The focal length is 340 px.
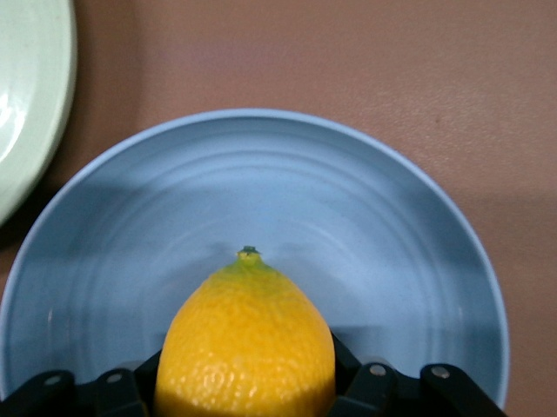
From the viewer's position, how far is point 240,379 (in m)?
0.09

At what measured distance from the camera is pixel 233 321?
0.09 m

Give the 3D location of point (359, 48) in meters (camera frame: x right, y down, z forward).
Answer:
(0.033, -0.068, 0.141)

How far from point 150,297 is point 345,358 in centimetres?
8.4

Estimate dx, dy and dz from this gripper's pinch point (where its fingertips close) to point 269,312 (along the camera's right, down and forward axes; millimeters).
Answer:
(8, -30, -67)

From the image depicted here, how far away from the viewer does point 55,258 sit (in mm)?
129

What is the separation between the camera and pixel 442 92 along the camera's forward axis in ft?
0.47

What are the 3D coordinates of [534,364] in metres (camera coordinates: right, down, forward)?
(0.117, 0.072, 0.154)

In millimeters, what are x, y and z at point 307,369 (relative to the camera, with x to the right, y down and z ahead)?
(7, 44, 91)

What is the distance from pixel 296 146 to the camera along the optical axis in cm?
12.8

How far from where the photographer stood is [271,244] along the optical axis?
14.1 centimetres

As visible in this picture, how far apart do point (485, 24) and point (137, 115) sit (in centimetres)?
15.2

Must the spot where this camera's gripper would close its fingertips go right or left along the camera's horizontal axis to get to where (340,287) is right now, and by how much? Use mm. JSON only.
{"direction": "right", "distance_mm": 36}

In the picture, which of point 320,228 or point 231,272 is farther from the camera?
point 320,228

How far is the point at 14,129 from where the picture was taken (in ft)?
0.44

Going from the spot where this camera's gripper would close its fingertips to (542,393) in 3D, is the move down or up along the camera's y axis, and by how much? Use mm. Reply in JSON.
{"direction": "down", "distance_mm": 26}

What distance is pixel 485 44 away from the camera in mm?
141

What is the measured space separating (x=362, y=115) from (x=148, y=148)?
0.09 m

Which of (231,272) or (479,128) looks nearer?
(231,272)

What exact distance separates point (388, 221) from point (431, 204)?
0.70 inches

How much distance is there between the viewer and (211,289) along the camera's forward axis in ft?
0.34

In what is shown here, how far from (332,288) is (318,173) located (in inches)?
1.95

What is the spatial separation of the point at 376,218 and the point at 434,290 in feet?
0.12

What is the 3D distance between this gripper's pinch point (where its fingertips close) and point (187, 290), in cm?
4.3
